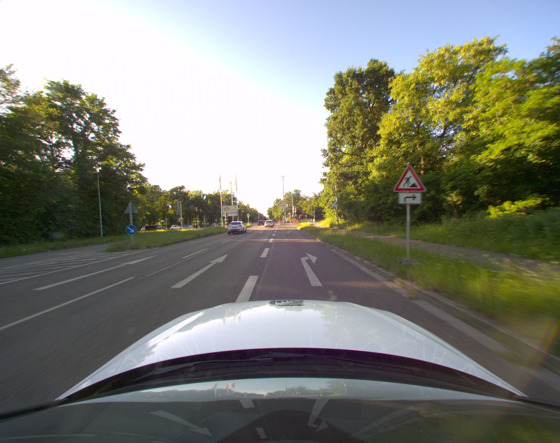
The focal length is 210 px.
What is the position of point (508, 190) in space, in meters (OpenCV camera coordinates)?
(14.30, -1.89, 13.32)

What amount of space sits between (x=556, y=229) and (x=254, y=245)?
1220 centimetres

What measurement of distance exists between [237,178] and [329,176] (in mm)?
19215

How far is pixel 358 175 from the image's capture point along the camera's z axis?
30.6 m

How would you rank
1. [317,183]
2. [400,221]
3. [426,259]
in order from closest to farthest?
[426,259] < [400,221] < [317,183]

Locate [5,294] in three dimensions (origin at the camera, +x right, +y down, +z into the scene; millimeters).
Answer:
(-6535, 1708, 4913)

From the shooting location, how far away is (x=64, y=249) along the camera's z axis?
17.7 meters

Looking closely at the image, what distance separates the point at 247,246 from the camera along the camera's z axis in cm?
1299

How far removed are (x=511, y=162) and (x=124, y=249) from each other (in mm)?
25711

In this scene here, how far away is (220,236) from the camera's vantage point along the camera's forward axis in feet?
72.2

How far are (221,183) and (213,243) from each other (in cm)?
2985

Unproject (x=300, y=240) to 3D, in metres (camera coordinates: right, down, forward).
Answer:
(1.29, 1.51, 16.10)

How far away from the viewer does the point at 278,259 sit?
8.35 meters

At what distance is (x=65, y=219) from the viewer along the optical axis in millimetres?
23625

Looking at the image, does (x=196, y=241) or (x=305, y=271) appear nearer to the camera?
(x=305, y=271)

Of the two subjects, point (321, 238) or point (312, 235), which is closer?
point (321, 238)

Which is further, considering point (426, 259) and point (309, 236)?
point (309, 236)

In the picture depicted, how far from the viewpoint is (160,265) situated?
25.1 ft

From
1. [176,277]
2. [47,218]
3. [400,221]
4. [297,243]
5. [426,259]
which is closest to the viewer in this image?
[426,259]

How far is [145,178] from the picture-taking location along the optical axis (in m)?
40.2

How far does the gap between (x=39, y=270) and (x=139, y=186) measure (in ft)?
124

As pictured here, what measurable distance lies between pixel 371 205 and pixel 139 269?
1697 cm

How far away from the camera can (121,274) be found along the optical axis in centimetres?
649
